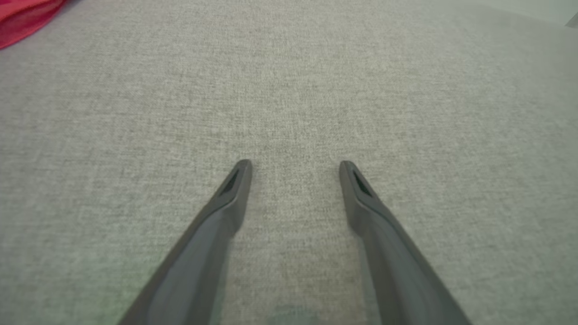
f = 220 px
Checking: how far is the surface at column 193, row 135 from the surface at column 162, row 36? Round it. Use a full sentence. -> From the surface at column 193, row 135 to the surface at column 162, row 36 it is 8 centimeters.
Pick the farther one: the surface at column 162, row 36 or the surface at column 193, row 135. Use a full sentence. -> Of the surface at column 162, row 36 and the surface at column 193, row 135, the one farther from the camera is the surface at column 162, row 36.
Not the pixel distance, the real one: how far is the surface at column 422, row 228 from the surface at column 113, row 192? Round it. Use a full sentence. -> The surface at column 422, row 228 and the surface at column 113, row 192 are 12 centimeters apart.
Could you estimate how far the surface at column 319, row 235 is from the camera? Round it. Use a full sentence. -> The camera sees the surface at column 319, row 235 at a depth of 8 centimeters.
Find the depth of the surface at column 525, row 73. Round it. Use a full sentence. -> The distance from the camera to the surface at column 525, row 73 is 16 centimeters.
